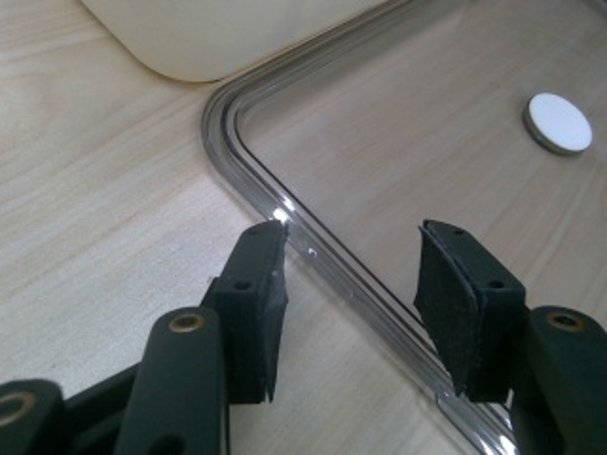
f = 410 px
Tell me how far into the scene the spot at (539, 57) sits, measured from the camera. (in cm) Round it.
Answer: Around 23 cm.
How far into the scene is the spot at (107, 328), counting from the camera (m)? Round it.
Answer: It's about 0.11 m away.
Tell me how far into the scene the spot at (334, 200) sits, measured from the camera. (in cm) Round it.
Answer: Estimated at 15 cm.
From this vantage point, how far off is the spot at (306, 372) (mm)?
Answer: Depth: 122 mm.
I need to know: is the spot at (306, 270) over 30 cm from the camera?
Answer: Nope.
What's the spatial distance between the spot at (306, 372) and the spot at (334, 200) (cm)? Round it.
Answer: Close to 6 cm.
